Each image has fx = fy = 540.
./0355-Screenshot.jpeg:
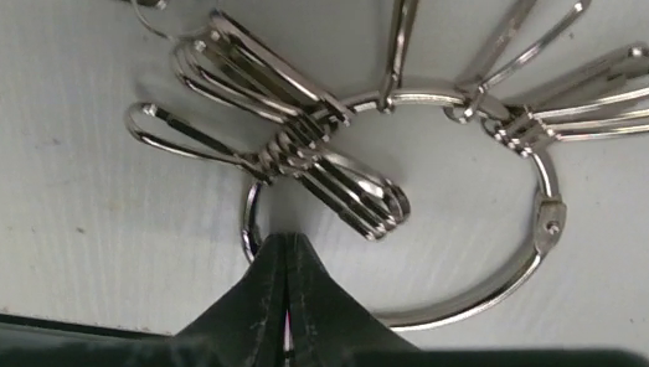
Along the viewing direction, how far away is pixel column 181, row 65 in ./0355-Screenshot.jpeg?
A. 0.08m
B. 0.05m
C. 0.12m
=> C.
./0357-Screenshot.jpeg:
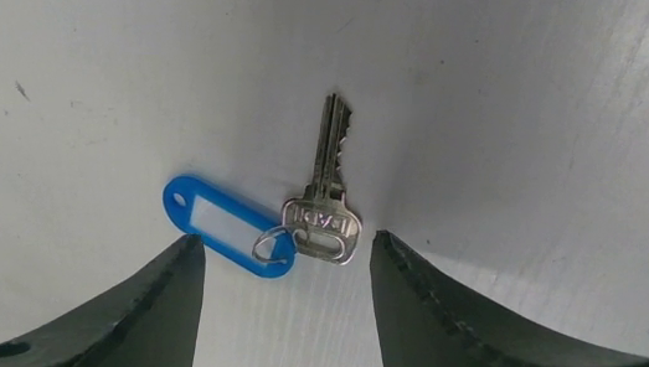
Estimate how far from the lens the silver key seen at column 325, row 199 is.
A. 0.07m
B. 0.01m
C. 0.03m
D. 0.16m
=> D.
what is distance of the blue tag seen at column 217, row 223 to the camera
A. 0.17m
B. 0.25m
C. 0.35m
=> A.
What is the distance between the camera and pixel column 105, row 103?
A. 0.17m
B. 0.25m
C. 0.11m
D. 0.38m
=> A.
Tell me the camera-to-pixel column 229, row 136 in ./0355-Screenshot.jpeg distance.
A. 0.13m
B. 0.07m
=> A.
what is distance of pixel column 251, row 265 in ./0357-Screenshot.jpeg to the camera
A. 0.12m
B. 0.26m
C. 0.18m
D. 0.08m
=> C.
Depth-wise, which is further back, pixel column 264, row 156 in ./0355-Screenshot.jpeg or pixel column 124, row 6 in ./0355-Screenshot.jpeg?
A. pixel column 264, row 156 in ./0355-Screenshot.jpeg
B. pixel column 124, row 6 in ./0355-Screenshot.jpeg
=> A.
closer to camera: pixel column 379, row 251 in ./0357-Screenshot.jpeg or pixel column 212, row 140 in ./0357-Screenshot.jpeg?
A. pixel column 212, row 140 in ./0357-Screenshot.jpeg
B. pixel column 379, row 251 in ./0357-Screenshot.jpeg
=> B.
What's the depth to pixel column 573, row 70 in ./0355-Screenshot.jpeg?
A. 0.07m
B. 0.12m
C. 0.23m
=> B.
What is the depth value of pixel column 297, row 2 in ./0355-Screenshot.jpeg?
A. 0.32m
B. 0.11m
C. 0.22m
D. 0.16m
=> B.
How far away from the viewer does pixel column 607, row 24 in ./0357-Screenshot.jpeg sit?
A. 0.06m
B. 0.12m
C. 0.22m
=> B.
